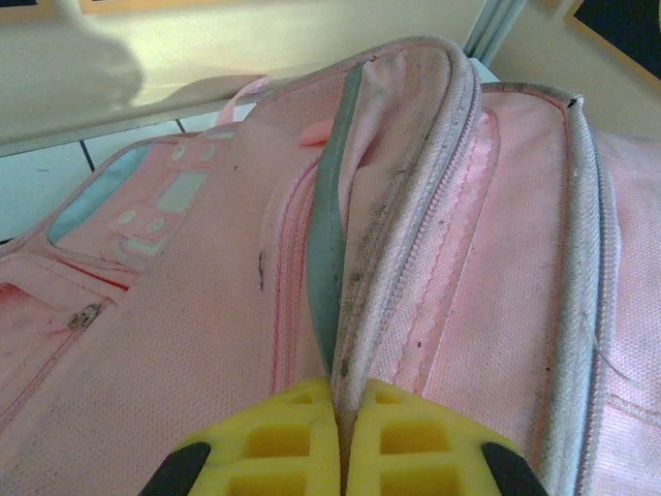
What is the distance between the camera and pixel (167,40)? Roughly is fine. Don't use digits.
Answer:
forty-two centimetres
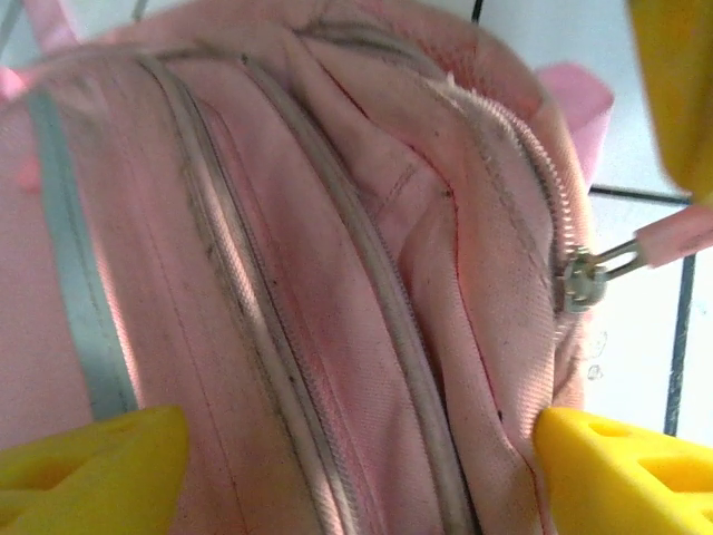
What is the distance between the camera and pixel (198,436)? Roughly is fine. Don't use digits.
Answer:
ten centimetres
